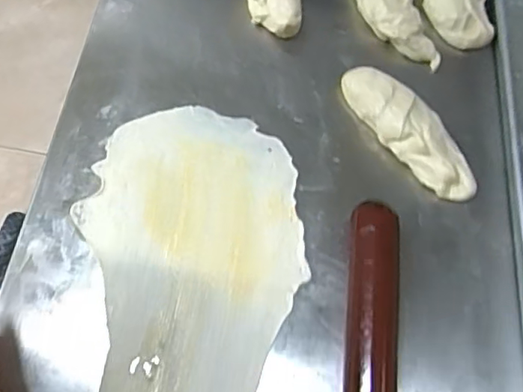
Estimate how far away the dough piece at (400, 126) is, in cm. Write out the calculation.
Edge pixels: (350, 69), (475, 195)
Physical size ≈ 16.4 cm
Apparent size = √((475 - 350)² + (195 - 69)²) = 177 px
Focal length ≈ 560 px
Depth = focal length · physical size / apparent size = 560 · 16.4 / 177 = 51.9 cm
